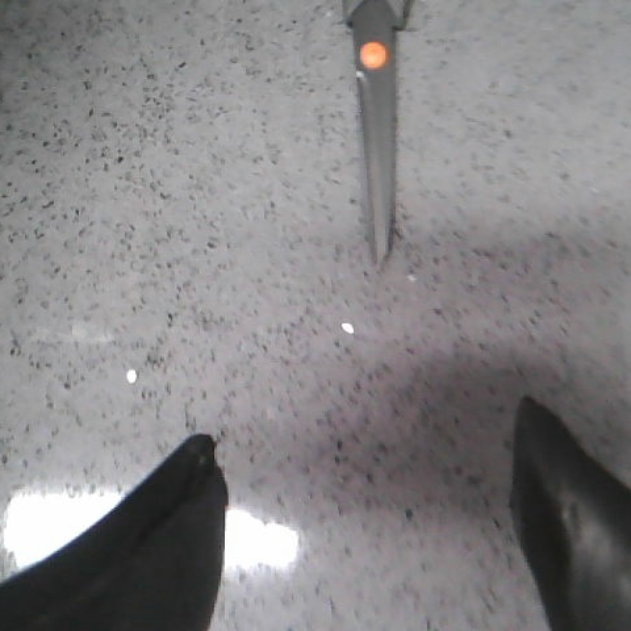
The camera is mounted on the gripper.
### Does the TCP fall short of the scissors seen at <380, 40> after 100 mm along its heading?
yes

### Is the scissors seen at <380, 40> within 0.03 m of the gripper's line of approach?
no

